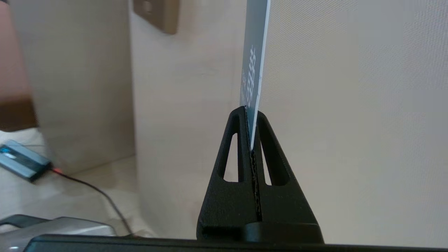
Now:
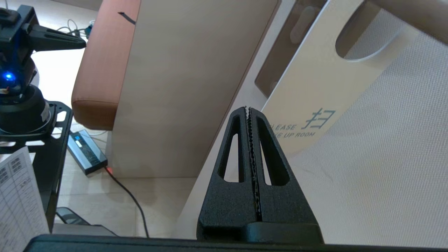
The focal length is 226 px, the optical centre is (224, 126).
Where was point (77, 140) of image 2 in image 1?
[5, 152]
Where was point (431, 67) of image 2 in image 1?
out of view
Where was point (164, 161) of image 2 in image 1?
[112, 143]
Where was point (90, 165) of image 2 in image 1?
[33, 172]
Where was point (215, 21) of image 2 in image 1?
out of view
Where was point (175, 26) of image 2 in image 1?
out of view
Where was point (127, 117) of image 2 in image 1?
[50, 107]
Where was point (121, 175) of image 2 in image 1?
[72, 171]
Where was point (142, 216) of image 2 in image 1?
[109, 200]
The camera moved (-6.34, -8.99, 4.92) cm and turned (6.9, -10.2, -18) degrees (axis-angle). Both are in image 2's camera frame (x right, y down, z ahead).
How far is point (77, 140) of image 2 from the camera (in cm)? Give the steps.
Same point in image 1: (5, 152)
Lens distortion: small
Without the rotation = (5, 152) rotated by (-6.9, 10.2, 18) degrees = (70, 120)
Shift in y = 120 − 140 = -20 px
Pixels from centre = 120 − 126 = -6 px
Depth = (focal length × move down − pixels from centre × move ahead) / shift = (226 × (-8.99) − (-6) × 4.92) / (-20) = (-2031.74 − (-29.52)) / (-20) = -2002.22 / (-20) = 100.1 cm
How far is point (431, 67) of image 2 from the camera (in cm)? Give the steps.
Same point in image 1: out of view, so can't triangulate
Depth by eye ≈ 17.3 cm
